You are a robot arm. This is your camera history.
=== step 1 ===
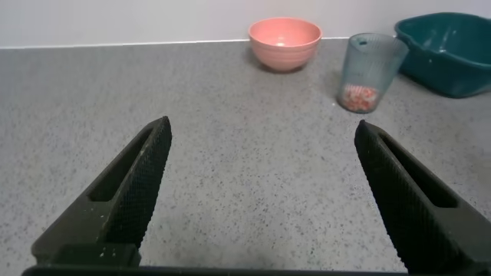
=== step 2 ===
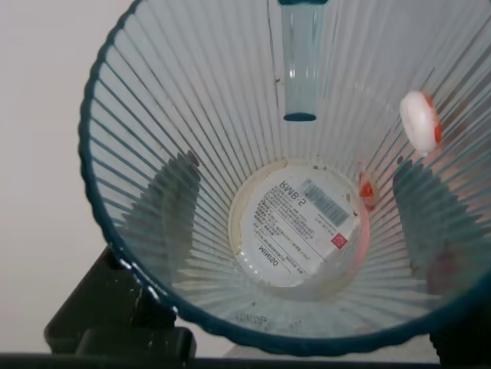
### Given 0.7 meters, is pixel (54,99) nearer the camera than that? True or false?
true

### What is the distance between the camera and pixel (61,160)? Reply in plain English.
Somewhere near 0.393 meters.

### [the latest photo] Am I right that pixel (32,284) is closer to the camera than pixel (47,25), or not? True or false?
false

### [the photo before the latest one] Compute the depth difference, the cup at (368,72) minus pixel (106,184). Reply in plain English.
Around 0.285 meters, I think.

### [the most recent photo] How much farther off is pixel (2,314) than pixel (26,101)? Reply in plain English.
0.106 meters, approximately.

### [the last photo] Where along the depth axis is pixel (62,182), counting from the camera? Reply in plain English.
Looks like 0.403 meters.

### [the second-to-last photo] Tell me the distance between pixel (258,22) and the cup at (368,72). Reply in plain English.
approx 0.271 meters

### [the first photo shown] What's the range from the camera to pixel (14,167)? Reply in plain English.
It's about 0.356 meters away.

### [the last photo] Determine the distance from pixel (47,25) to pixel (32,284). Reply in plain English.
0.326 meters

